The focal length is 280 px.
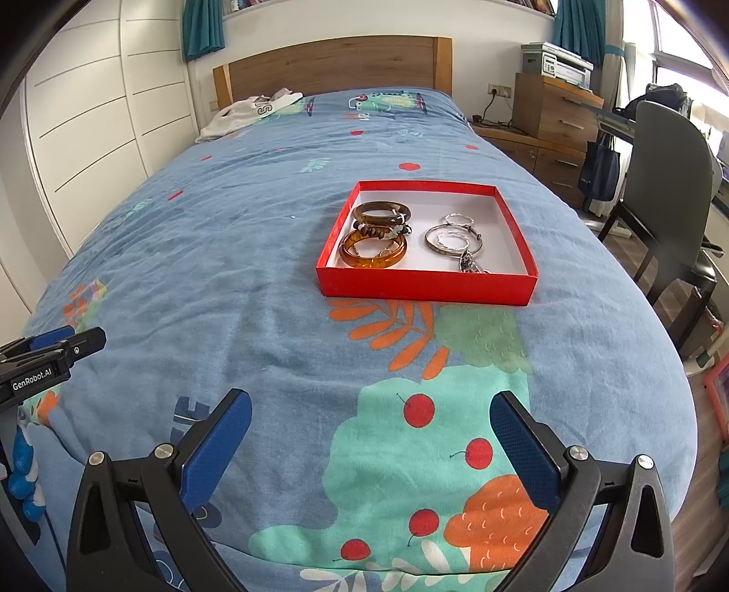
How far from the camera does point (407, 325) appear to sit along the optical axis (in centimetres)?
23.6

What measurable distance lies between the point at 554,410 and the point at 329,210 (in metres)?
0.362

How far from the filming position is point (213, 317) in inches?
9.93

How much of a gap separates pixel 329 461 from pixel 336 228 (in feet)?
0.761

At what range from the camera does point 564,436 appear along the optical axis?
0.152 metres

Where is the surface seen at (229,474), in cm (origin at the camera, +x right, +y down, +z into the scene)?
(-10.2, 11.8, 15.7)

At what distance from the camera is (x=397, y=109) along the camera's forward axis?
3.487 ft

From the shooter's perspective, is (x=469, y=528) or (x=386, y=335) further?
(x=386, y=335)

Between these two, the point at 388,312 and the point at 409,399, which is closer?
the point at 409,399

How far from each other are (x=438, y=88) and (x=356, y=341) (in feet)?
5.935

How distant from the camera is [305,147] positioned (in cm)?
64.1

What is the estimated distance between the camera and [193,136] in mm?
1479

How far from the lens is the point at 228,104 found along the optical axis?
4.475 feet

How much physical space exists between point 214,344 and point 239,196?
1.091 feet

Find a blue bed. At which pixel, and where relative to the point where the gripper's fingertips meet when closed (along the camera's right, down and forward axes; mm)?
[255, 283], offset (-123, -65, 148)

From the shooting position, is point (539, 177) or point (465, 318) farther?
point (539, 177)

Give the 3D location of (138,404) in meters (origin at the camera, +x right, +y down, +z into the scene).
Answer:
(-0.223, 0.090, 0.188)

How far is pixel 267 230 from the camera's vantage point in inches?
13.78
